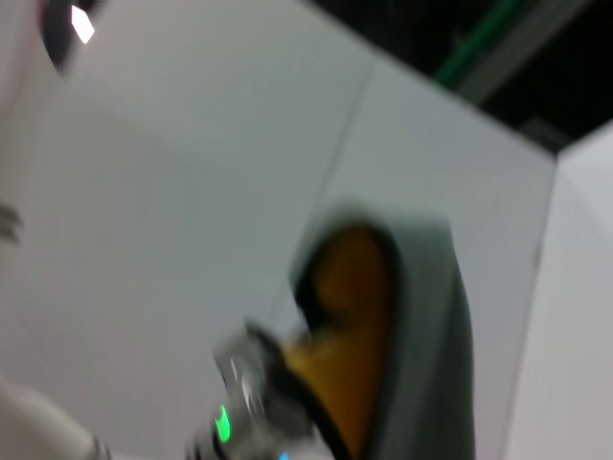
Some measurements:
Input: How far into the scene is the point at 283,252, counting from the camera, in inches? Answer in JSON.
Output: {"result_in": 31.7}
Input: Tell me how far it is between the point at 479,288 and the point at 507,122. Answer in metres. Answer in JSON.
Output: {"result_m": 1.773}
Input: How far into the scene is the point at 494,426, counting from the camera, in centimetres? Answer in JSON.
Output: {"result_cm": 85.6}
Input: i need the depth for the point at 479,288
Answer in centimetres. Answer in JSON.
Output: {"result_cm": 90.4}
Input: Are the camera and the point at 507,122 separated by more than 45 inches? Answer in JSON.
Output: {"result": true}
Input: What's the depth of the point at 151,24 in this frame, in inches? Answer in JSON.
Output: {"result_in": 31.8}
